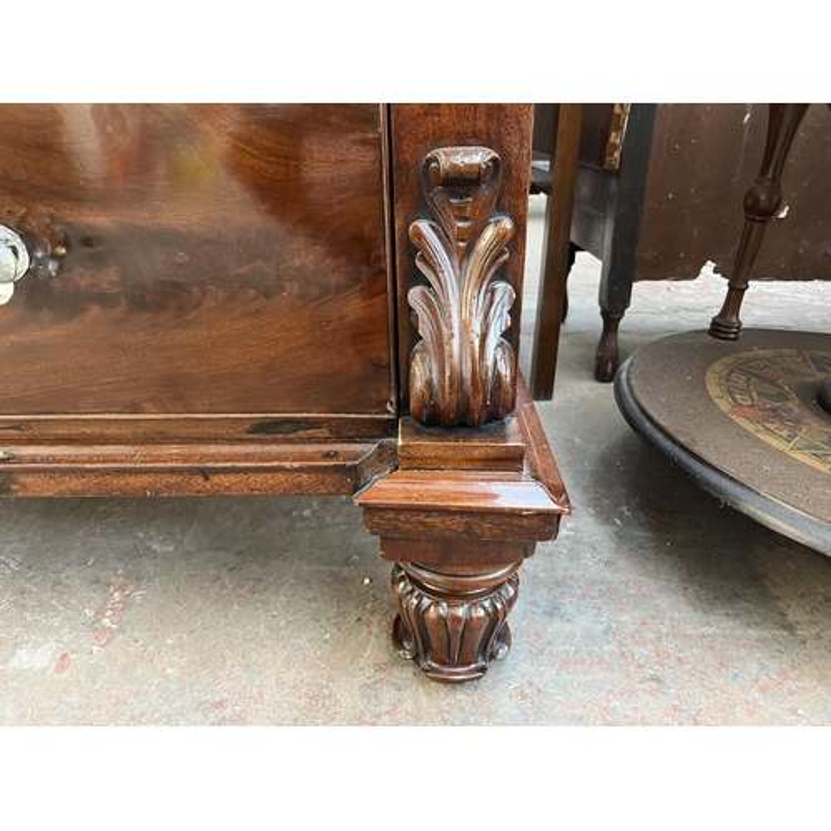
real distance the turned bun foot at <452, 619> to the turned table leg at <758, 213> - 731 mm
the carved acanthus leaf corbel depth from viewpoint - 589 mm
est. distance point <570, 677> to the carved acanthus leaf corbel at <461, 296> - 352 mm
camera range to the turned table leg at <758, 213> - 1138 mm
larger camera distance point <344, 157> or the turned bun foot at <452, 619> - The turned bun foot at <452, 619>
nearer of point <290, 245> and point <157, 577> - Point <290, 245>
estimated 3D distance, point <157, 577> to point <290, 245> - 405 mm
